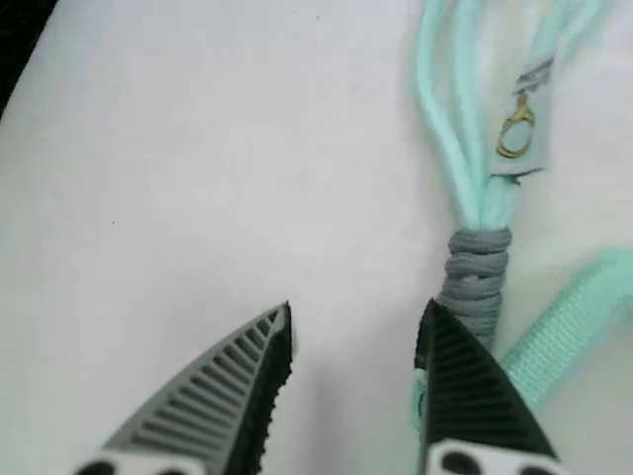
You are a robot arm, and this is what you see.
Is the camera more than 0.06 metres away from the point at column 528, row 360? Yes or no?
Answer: Yes.
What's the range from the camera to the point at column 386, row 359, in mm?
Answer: 166
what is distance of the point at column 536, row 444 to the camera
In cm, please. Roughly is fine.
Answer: 8
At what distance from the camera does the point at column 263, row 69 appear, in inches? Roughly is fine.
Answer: 7
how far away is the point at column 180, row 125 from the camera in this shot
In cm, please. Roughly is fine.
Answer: 20
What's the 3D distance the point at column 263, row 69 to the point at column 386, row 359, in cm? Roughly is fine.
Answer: 13
